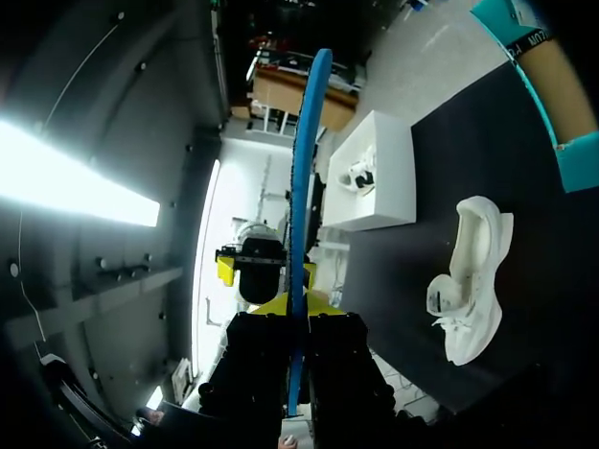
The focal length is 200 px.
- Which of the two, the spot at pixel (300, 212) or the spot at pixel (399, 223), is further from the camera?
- the spot at pixel (399, 223)
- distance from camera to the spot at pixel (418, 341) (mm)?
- 363 mm
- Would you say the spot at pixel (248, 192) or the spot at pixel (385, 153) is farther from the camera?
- the spot at pixel (248, 192)
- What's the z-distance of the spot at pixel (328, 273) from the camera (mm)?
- 3118 mm
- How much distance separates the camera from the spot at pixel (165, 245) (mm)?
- 3954 mm
